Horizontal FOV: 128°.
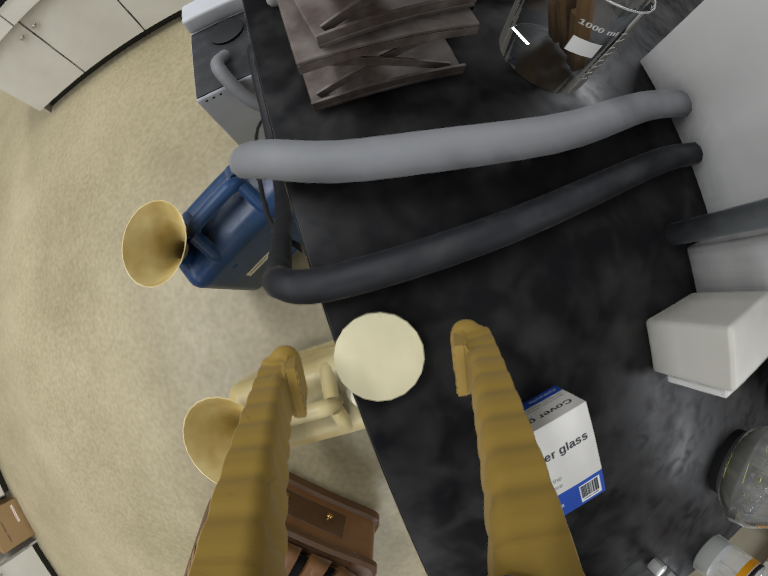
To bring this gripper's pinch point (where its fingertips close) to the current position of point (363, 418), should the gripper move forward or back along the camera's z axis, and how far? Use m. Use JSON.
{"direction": "forward", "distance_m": 0.053}

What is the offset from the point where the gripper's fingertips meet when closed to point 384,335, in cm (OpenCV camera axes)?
(0.5, -1.4, 3.8)

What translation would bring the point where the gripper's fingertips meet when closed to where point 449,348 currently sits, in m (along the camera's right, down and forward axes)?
(0.059, 0.000, 0.053)

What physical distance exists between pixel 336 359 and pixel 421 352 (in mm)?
67

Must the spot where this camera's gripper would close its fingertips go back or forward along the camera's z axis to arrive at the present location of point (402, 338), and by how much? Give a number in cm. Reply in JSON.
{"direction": "forward", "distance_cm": 3.8}

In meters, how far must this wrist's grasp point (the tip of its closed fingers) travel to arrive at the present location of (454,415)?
0.10

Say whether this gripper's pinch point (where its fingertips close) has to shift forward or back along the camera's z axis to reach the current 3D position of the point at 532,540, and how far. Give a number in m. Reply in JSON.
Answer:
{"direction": "back", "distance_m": 0.174}

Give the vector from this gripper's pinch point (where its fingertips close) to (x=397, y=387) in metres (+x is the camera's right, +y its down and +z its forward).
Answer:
(0.015, 0.028, 0.037)

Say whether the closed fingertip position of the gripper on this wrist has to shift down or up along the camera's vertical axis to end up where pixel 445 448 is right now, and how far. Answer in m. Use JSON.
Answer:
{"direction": "down", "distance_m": 0.091}

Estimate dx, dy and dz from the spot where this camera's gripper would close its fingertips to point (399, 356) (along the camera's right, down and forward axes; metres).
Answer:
(0.017, 0.003, 0.037)

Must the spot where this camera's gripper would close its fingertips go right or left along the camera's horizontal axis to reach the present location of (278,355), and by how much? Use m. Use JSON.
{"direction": "left", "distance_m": 0.064}

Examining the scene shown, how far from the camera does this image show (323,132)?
0.29m

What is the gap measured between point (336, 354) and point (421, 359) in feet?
0.22

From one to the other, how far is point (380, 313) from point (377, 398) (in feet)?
0.22

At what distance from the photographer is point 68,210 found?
109.9 centimetres

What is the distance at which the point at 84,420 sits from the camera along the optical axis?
107.4 centimetres

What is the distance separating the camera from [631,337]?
281mm

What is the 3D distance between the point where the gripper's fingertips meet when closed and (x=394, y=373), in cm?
4.2

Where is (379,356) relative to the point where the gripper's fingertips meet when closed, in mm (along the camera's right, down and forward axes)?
(1, 3, 37)

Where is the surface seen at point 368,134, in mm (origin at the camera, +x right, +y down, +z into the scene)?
(-14, -137, 286)
